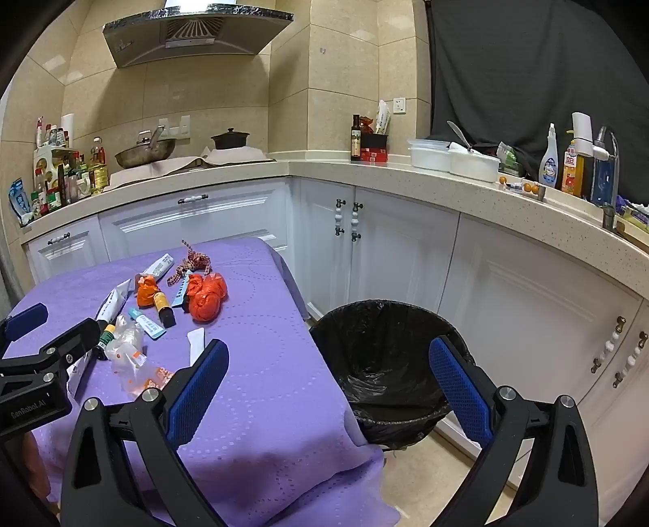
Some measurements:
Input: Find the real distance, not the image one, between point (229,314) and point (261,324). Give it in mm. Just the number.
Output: 52
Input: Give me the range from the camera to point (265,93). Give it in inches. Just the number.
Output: 48.1
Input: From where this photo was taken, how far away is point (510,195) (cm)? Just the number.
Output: 32.7
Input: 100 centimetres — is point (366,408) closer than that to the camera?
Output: yes
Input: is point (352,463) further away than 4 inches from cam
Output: yes
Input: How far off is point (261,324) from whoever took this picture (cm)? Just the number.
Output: 30.5
